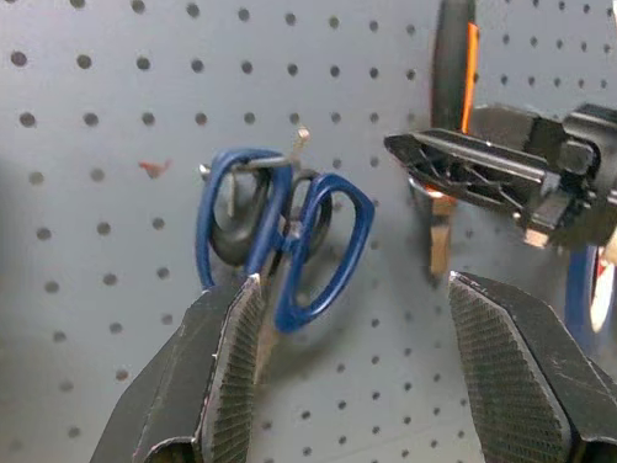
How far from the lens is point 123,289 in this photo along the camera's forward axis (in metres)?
0.24

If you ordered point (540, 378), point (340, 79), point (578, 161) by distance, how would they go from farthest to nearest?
point (340, 79) → point (578, 161) → point (540, 378)

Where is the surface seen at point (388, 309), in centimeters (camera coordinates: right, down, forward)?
(5.1, 5.0, 31.0)

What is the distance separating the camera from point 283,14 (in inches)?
9.94

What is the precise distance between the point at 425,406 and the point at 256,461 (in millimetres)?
125

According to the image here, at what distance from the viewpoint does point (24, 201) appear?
0.714 feet

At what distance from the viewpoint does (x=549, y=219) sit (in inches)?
7.50

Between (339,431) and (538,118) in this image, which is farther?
(339,431)

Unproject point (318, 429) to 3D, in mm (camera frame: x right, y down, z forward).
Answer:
(6, 126, 304)

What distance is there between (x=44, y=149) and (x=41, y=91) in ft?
0.08

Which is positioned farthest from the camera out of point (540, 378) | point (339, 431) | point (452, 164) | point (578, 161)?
point (339, 431)

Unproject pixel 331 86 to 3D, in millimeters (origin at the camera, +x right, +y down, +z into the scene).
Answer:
(13, -79, 269)

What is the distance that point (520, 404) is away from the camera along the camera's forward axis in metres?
0.07

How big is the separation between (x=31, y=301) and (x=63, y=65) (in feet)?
0.36

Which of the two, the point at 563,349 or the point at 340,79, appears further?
the point at 340,79

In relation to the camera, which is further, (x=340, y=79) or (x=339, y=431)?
(x=339, y=431)

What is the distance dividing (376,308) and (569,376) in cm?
24.1

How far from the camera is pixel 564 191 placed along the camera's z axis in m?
0.20

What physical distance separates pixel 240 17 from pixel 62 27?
0.268ft

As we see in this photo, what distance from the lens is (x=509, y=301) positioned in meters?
0.08

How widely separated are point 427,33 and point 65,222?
224mm

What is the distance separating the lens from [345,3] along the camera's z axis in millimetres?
265

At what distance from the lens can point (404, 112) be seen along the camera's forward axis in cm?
29.1
